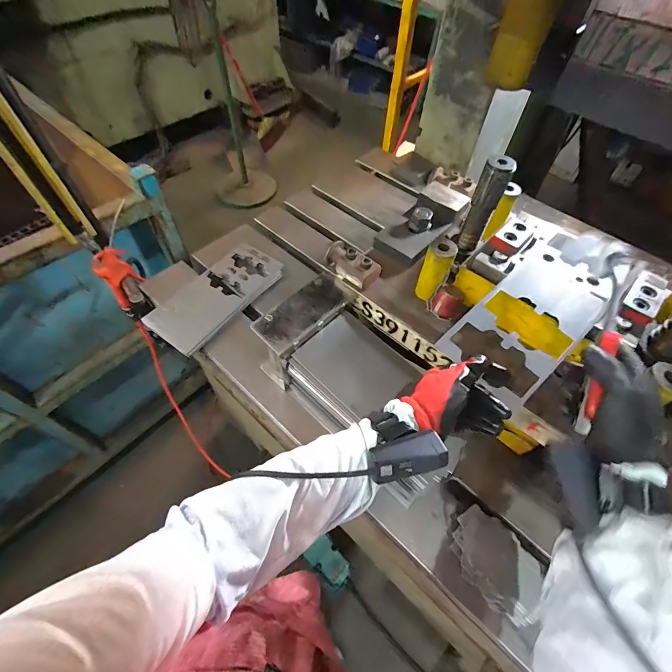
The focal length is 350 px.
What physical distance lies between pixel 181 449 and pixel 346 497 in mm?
1494

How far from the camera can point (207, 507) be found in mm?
296

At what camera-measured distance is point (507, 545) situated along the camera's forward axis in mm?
467

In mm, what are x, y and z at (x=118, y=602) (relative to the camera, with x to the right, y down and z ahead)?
(-130, 159, 211)

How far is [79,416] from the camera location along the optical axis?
1174 mm

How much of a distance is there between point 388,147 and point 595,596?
1282 mm

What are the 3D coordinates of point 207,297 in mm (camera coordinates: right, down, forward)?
(-259, -77, 711)

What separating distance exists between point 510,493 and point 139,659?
1.636 ft

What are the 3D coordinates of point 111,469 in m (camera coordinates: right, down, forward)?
(-0.951, 0.564, 1.499)

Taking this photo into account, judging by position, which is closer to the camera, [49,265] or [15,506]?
[49,265]

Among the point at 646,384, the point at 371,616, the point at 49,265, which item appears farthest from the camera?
the point at 371,616

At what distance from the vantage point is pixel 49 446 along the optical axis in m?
1.133

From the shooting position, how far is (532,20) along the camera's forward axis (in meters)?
0.287

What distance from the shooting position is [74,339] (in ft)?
3.322

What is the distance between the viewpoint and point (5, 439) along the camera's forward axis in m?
0.974

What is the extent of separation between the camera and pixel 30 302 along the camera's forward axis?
86.4cm

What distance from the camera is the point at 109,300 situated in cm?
103.4

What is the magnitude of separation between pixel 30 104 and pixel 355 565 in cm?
188.4

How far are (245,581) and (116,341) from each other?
1.049m

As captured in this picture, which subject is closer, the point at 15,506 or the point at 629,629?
the point at 629,629

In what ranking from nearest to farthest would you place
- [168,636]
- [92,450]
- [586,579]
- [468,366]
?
[168,636] → [586,579] → [468,366] → [92,450]

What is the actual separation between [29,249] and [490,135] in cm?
114.2

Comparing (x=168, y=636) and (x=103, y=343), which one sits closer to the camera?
(x=168, y=636)
